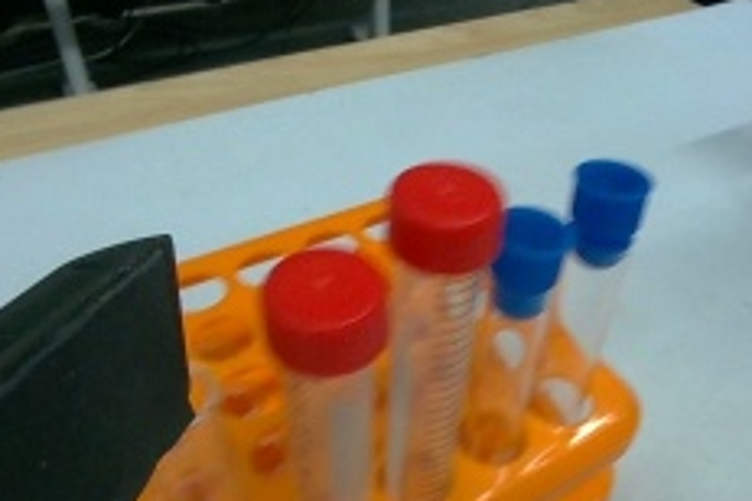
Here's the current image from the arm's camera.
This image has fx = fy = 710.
> Does the blue cap located at (610, 180) fit in 3cm of space side to side? Answer yes or no.
Yes.
> distance camera the blue cap located at (610, 180)
(Unit: cm)
15cm.
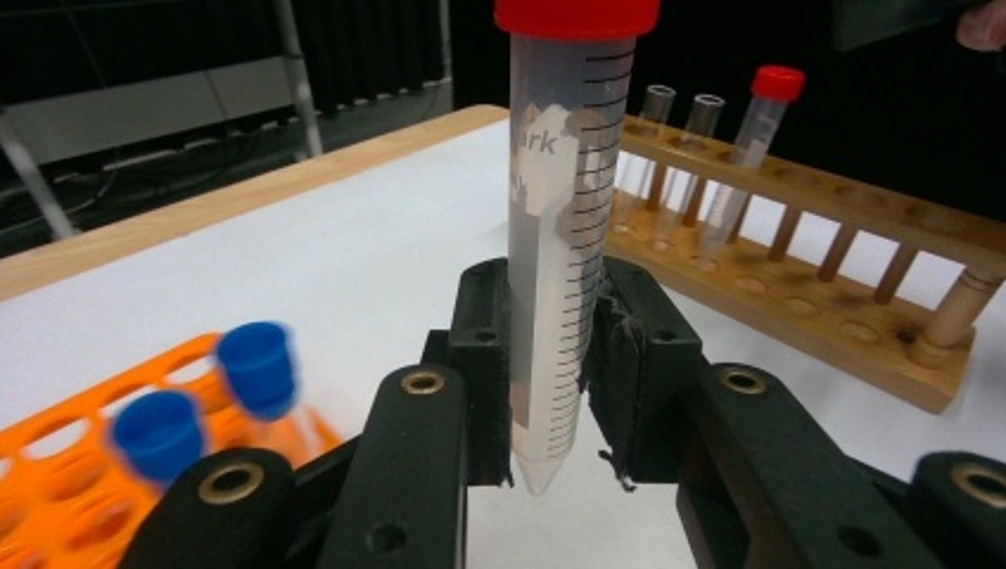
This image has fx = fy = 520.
> distance camera the blue cap located at (252, 352)
(Unit: cm)
12cm.
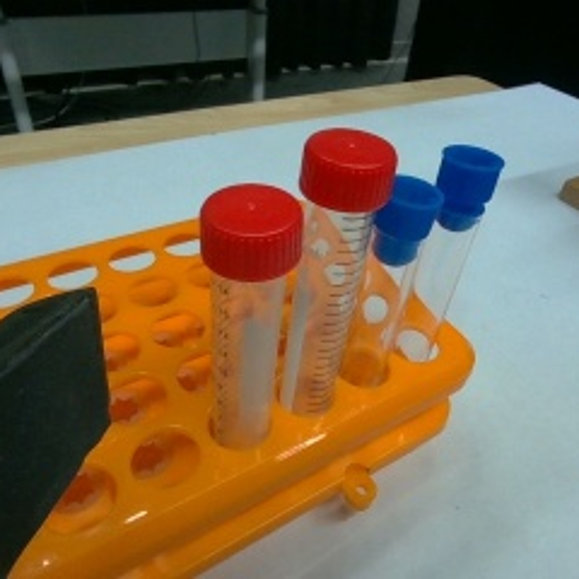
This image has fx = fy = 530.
> distance camera the orange rack located at (174, 500)
(Unit: cm)
13cm.
